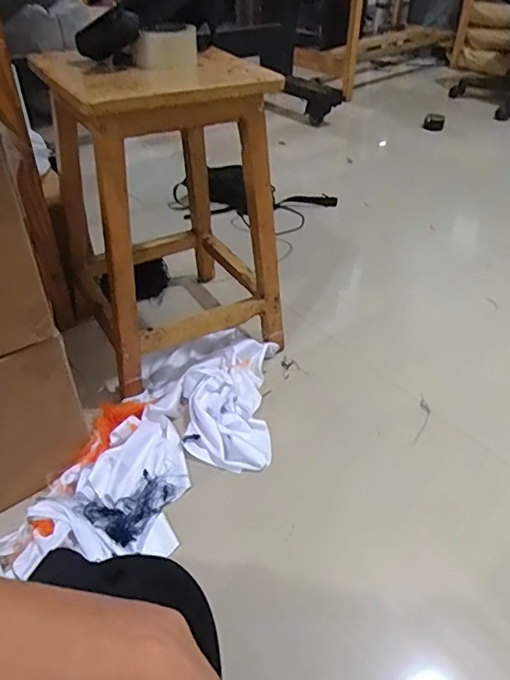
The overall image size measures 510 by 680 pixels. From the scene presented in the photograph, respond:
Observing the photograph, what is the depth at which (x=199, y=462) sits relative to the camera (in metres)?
0.82

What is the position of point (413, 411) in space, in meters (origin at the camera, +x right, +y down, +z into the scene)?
(0.281, 0.127, 0.920)

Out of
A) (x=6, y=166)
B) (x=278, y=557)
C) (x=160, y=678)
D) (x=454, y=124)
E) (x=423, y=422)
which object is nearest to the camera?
(x=160, y=678)

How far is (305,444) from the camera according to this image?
86.0 centimetres

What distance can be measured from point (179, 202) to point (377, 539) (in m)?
1.11

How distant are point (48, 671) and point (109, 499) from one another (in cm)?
56.2

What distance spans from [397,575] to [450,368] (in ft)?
1.42

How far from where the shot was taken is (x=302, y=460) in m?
0.84

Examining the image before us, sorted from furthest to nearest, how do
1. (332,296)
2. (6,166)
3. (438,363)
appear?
(332,296), (438,363), (6,166)

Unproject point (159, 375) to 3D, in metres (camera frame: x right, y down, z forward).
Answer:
(-0.178, 0.067, 0.968)

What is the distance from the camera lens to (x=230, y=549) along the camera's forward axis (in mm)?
717

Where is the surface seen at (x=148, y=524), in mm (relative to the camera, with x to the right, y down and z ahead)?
(-152, 262, 736)

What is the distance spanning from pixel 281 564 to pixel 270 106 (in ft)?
7.65

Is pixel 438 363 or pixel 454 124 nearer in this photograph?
pixel 438 363

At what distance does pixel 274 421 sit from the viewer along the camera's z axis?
89.8 cm

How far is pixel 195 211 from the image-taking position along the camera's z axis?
108.2 cm

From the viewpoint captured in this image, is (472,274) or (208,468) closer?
(208,468)

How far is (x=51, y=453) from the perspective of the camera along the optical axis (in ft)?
2.45

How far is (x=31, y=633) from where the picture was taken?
8.26 inches

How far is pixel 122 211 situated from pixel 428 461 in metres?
0.62

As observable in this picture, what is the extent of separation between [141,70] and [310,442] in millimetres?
620

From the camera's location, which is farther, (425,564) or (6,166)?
(425,564)

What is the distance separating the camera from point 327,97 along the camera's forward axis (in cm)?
208.6
